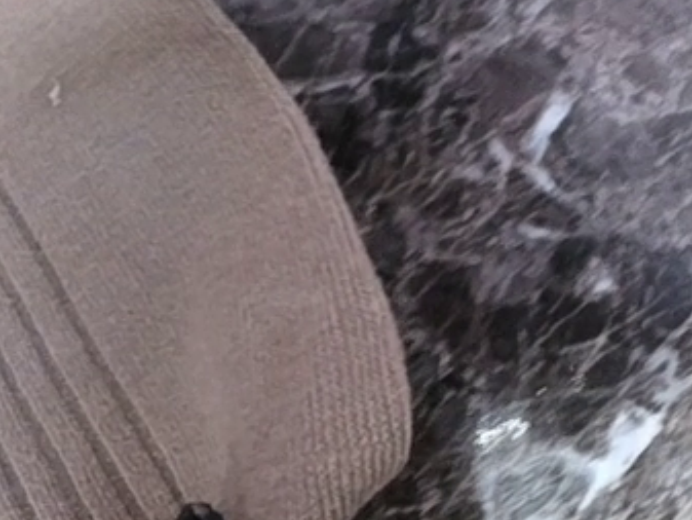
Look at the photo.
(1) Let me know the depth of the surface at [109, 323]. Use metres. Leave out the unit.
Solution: 0.099
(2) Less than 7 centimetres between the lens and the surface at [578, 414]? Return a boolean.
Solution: False
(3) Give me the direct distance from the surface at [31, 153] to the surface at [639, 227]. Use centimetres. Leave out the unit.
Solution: 9.5
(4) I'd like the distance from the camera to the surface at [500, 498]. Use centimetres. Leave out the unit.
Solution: 11.1
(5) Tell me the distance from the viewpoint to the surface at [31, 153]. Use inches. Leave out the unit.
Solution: 3.9
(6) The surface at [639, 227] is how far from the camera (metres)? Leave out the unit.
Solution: 0.107
